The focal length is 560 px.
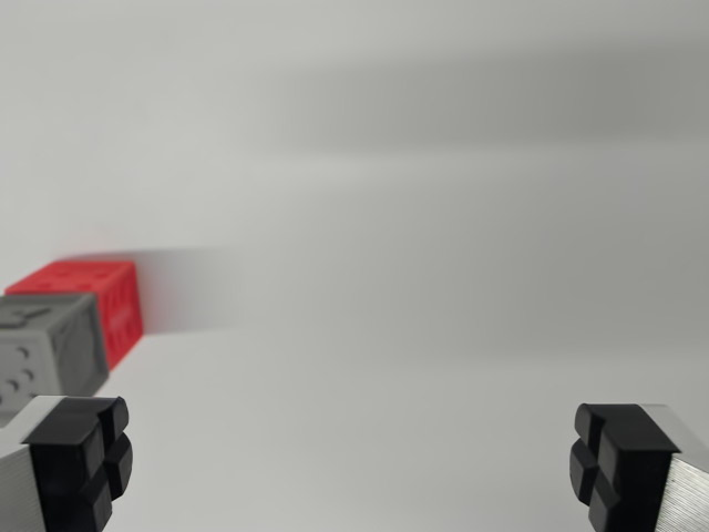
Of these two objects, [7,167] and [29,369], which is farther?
[7,167]

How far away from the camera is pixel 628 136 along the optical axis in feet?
1.129

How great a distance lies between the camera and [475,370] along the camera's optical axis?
0.389 m

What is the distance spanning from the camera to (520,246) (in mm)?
364

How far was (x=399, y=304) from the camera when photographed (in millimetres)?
376

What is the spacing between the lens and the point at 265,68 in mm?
334

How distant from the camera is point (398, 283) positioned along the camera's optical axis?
14.63 inches

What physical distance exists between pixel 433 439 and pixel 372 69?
10.08 inches

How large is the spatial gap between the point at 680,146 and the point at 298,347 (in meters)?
0.274

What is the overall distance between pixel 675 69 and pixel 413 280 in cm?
20.0

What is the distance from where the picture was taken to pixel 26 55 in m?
0.333

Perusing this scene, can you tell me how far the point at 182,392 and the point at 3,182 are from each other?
0.582ft

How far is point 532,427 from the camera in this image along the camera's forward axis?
401mm

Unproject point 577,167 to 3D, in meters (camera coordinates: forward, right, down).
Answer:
(0.349, 0.133, -0.062)

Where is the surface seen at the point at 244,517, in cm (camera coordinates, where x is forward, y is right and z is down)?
(42.6, -9.0, 18.8)

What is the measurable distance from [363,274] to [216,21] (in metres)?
0.175

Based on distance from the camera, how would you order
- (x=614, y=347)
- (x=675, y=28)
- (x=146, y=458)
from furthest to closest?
(x=146, y=458) > (x=614, y=347) > (x=675, y=28)

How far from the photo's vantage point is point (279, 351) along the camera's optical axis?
1.269 ft

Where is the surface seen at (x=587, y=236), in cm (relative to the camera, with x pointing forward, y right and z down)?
(36.1, 14.4, -2.0)

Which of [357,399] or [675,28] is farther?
[357,399]

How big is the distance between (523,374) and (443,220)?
124 mm

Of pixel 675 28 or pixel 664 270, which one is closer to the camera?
pixel 675 28

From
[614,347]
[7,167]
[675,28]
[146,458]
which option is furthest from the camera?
[146,458]
